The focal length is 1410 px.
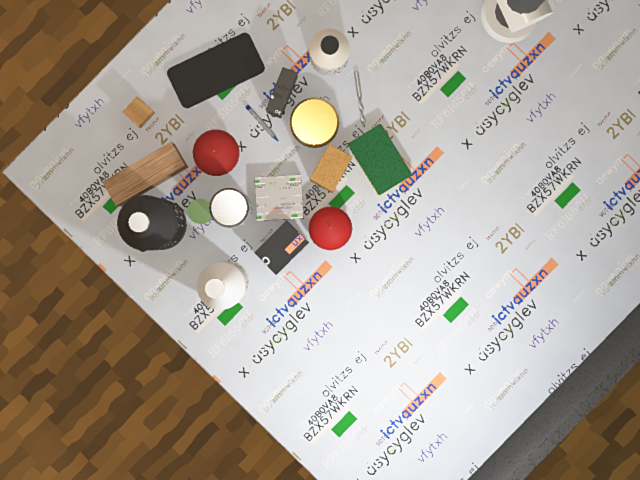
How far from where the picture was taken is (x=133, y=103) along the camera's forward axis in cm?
241.8

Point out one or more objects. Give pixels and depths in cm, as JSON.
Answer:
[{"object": "sponge", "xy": [379, 159], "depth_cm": 243.2}, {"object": "block", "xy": [145, 174], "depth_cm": 238.8}]

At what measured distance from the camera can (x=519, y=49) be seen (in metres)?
2.456

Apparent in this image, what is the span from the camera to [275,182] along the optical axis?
2.432 m

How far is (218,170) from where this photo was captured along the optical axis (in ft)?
7.858

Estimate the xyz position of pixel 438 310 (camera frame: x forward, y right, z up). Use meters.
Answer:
(2.456, 0.206, -0.123)

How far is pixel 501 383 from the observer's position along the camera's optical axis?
2455 millimetres

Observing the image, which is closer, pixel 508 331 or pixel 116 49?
pixel 508 331

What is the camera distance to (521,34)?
7.943 feet

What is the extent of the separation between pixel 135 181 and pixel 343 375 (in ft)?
1.611

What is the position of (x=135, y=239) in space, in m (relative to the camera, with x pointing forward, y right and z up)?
(2.194, -0.287, 0.001)

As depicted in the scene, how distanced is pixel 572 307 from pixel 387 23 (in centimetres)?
58.9

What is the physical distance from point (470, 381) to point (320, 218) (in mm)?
390

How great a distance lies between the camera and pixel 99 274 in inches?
132.69

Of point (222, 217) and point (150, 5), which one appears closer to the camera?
point (222, 217)

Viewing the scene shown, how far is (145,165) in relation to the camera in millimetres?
2388

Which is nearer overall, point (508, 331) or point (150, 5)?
point (508, 331)

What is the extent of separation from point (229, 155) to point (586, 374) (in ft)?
2.303
